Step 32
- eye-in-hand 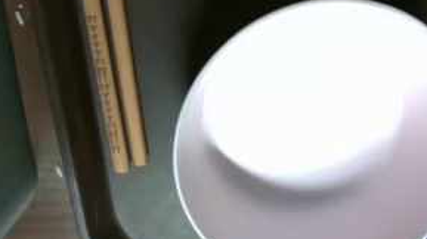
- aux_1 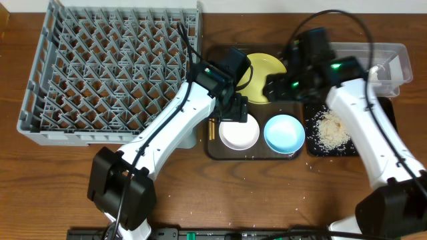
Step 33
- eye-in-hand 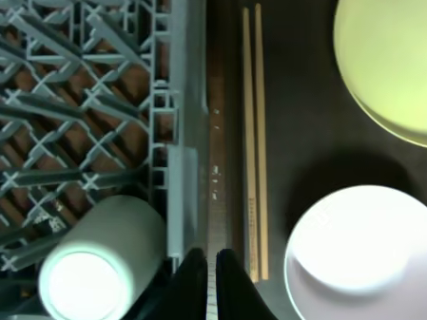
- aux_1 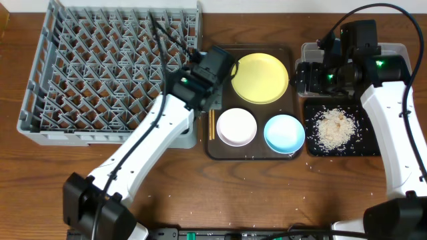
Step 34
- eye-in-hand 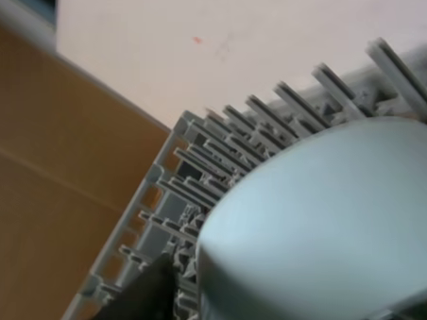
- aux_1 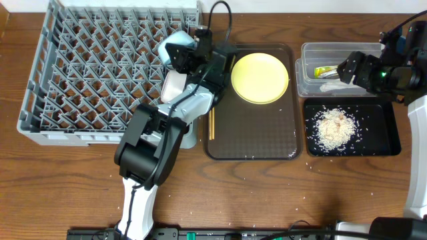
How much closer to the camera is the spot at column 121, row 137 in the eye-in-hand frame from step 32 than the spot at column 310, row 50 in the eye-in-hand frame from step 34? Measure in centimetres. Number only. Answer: 10.6
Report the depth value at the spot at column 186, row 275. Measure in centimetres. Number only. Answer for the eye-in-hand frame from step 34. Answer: 40.4
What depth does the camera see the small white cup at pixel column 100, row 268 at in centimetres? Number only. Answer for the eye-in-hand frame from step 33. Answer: 17.7
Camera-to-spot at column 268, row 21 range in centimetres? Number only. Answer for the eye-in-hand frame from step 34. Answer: 32.3
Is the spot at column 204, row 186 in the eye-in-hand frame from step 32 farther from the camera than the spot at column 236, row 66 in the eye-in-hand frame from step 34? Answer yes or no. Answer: no
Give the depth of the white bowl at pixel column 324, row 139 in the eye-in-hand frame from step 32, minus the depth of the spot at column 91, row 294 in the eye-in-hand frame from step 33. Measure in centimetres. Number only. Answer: 5.1
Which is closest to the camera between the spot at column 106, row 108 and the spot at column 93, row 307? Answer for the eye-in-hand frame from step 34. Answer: spot at column 93, row 307
